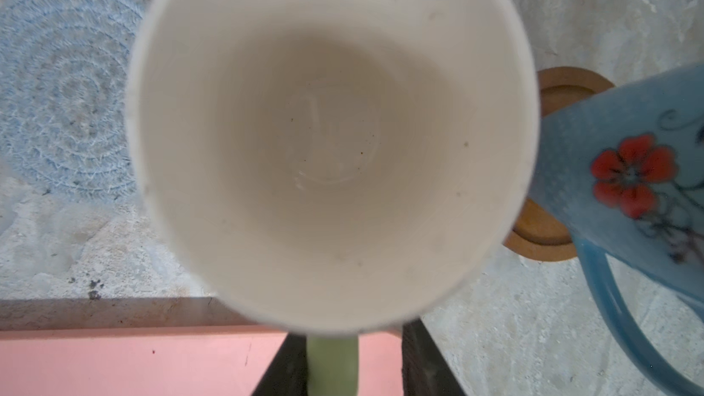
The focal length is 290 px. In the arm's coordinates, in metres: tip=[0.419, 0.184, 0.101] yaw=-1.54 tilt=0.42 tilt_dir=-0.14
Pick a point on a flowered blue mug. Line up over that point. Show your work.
Flowered blue mug: pixel (655, 178)
Where the gripper would land: (349, 330)
Offset right in the image ≈ 0.092 m
Offset up in the image ≈ 0.047 m
Image right, in the arm's axes = (cos(yaw), sin(yaw)) = (cos(-1.54), sin(-1.54)) = (0.031, -1.000)
Image up, in the arm's axes = (-sin(yaw), cos(yaw)) = (1.000, 0.031)
Move = offset right × image right + offset up × image up = 0.092 × (0.031, -1.000) + 0.047 × (1.000, 0.031) = (0.050, -0.091) m
Goal = tip + move = (0.419, 0.184) + (0.050, -0.091) = (0.469, 0.093) m
Distance to move = √(0.050² + (-0.091)²) = 0.104 m
Lined up already (within 0.02 m)? 0.104 ≥ 0.02, so no
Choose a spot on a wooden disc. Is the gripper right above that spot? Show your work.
Wooden disc: pixel (539, 238)
Where the gripper would land: (349, 330)
Offset right in the image ≈ 0.125 m
Offset up in the image ≈ 0.003 m
Image right, in the arm's axes = (cos(yaw), sin(yaw)) = (cos(-1.54), sin(-1.54)) = (0.031, -1.000)
Image up, in the arm's axes = (-sin(yaw), cos(yaw)) = (1.000, 0.031)
Move = offset right × image right + offset up × image up = 0.125 × (0.031, -1.000) + 0.003 × (1.000, 0.031) = (0.007, -0.125) m
Goal = tip + move = (0.419, 0.184) + (0.007, -0.125) = (0.426, 0.059) m
Distance to move = √(0.007² + (-0.125)²) = 0.125 m
Lined up (within 0.02 m)? 0.125 ≥ 0.02, so no
